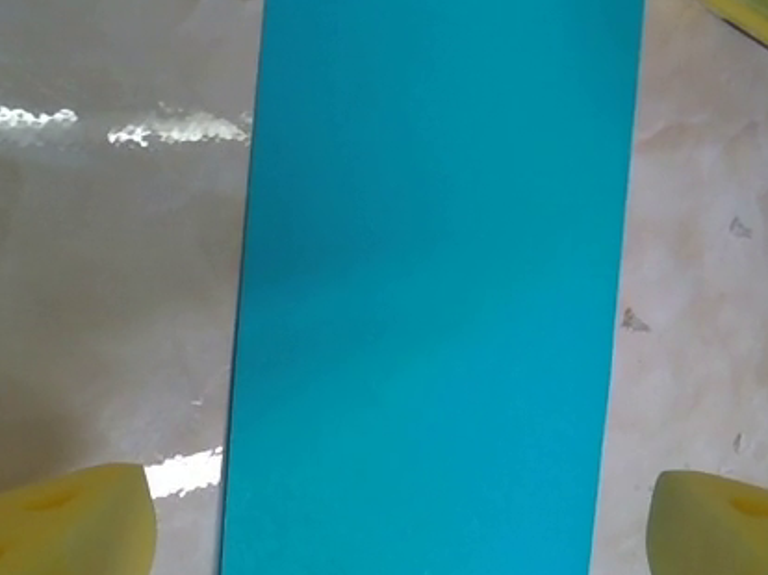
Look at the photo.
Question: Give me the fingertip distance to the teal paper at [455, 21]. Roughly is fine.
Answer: 84 millimeters

